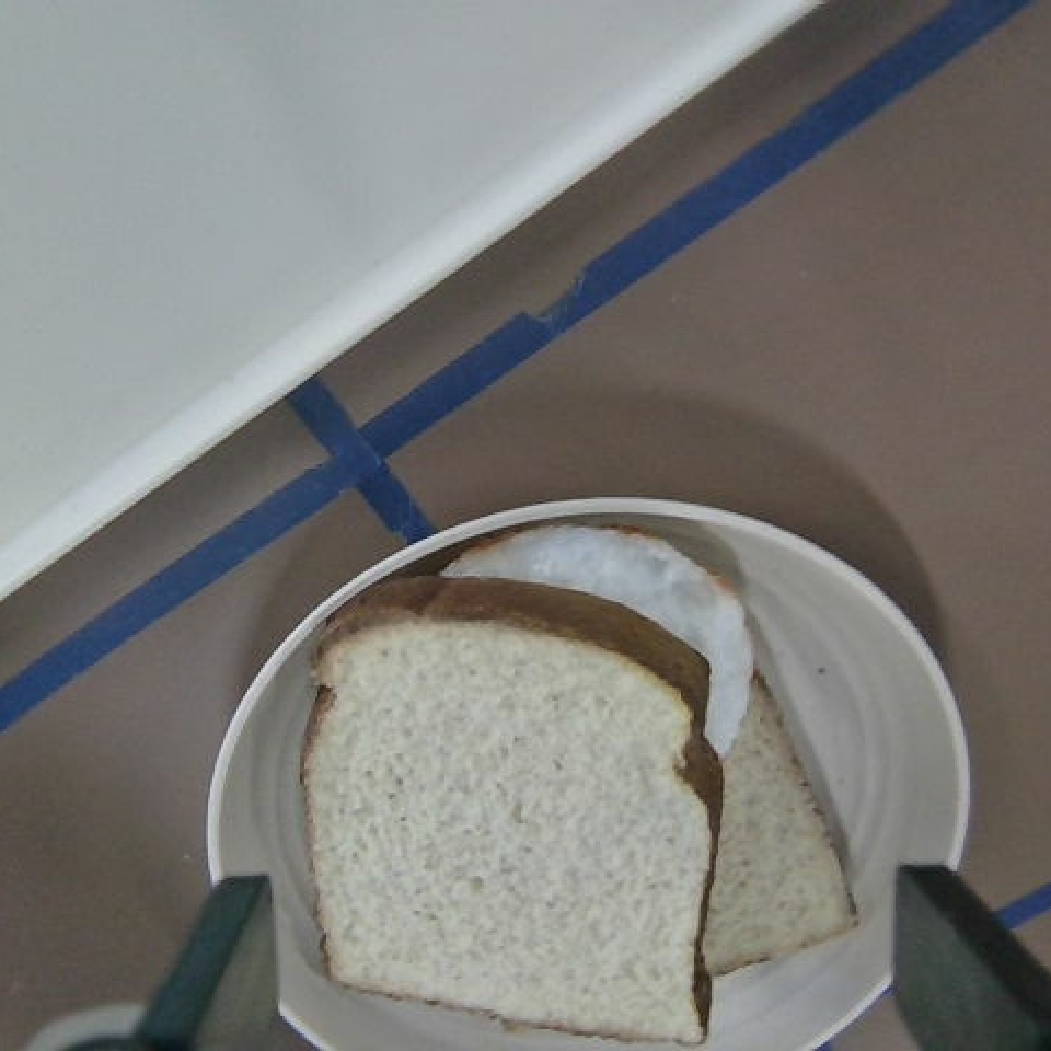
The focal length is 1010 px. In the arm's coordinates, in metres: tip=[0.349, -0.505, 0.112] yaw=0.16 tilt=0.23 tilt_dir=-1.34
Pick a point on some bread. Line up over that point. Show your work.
Bread: pixel (513, 771)
Going straight down, the gripper lands at: (552, 701)
Offset right in the picture ≈ -0.008 m
Offset up in the picture ≈ -0.021 m
Picture right, in the arm's axes = (cos(yaw), sin(yaw)) = (cos(0.16), sin(0.16)) = (0.987, 0.159)
Picture up, in the arm's axes = (-sin(yaw), cos(yaw)) = (-0.159, 0.987)
Move = offset right * picture right + offset up * picture up = -0.008 * (0.987, 0.159) + (-0.021) * (-0.159, 0.987) = (-0.005, -0.022) m
New position = tip + move = (0.349, -0.505) + (-0.005, -0.022) = (0.344, -0.527) m
Length of the move = sqrt((-0.005)^2 + (-0.022)^2) = 0.023 m
Already lined up (within 0.02 m)? 0.023 >= 0.02, so no
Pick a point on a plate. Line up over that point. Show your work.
Plate: pixel (859, 684)
Going straight down, the gripper lands at: (552, 701)
Offset right in the picture ≈ 0.085 m
Offset up in the picture ≈ -0.022 m
Picture right, in the arm's axes = (cos(yaw), sin(yaw)) = (cos(0.16), sin(0.16)) = (0.987, 0.159)
Picture up, in the arm's axes = (-sin(yaw), cos(yaw)) = (-0.159, 0.987)
Move = offset right * picture right + offset up * picture up = 0.085 * (0.987, 0.159) + (-0.022) * (-0.159, 0.987) = (0.087, -0.008) m
New position = tip + move = (0.349, -0.505) + (0.087, -0.008) = (0.436, -0.513) m
Length of the move = sqrt(0.087^2 + (-0.008)^2) = 0.087 m
Already lined up (within 0.02 m)? 0.087 >= 0.02, so no
